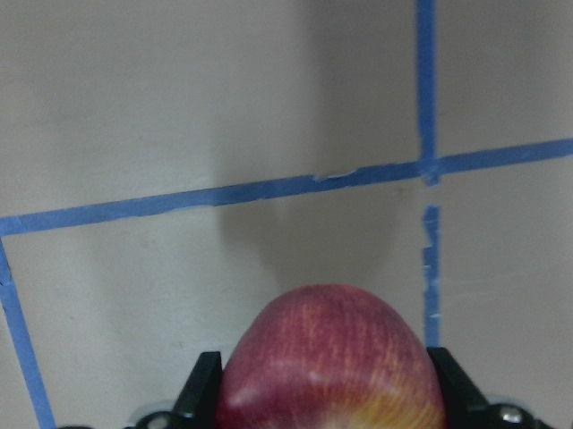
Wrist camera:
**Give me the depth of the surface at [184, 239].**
23.0 cm

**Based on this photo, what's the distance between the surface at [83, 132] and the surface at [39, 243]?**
6.6 cm

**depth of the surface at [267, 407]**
13.3 cm

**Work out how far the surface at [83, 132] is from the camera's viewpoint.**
21.2 cm

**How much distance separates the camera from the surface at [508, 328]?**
26.0 cm

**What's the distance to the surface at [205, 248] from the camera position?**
23.2 cm

